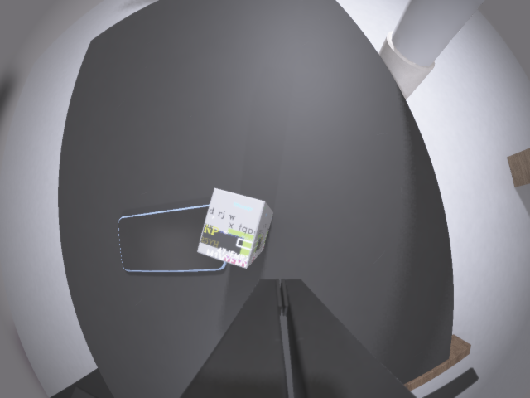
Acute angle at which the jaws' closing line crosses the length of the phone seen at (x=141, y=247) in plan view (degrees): 8
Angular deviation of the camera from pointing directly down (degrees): 9
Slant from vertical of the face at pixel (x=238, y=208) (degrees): 90
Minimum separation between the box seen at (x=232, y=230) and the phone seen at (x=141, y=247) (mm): 11
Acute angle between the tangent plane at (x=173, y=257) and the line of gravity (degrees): 90
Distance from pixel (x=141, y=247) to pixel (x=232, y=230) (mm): 168
